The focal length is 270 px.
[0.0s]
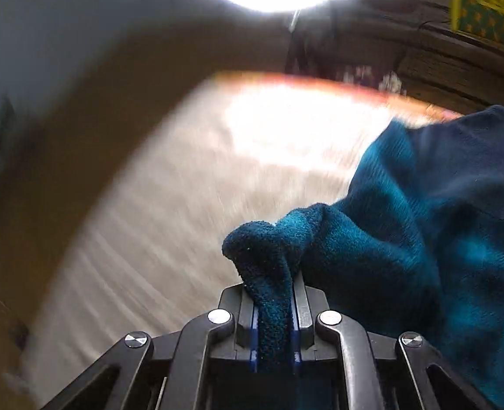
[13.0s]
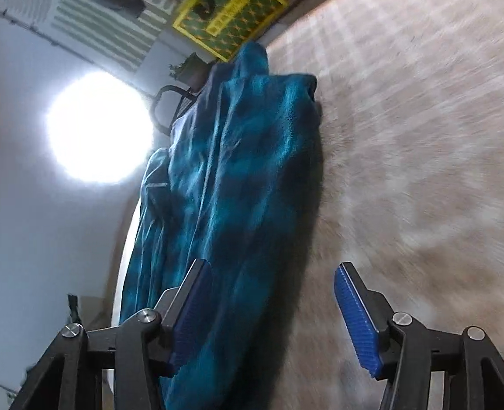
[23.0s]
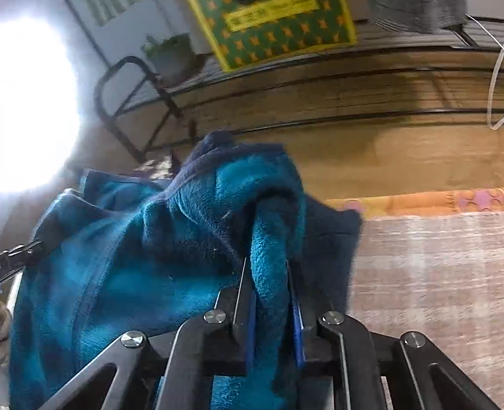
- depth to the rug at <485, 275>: 5.1 inches.
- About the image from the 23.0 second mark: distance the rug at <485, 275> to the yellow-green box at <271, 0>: 23.6 inches.
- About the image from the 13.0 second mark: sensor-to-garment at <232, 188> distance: 8.0 inches.
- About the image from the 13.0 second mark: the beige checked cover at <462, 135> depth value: 4.6 inches.
